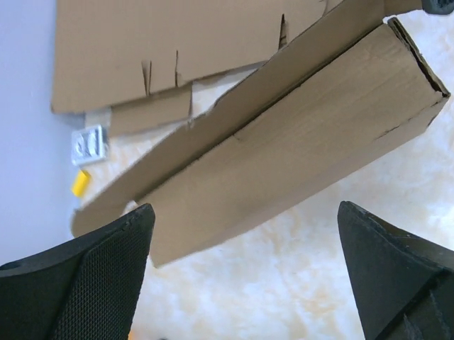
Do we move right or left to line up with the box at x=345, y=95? right
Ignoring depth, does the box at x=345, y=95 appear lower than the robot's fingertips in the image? no
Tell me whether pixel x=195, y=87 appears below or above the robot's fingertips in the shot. above
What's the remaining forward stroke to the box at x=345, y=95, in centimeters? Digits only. 8.6
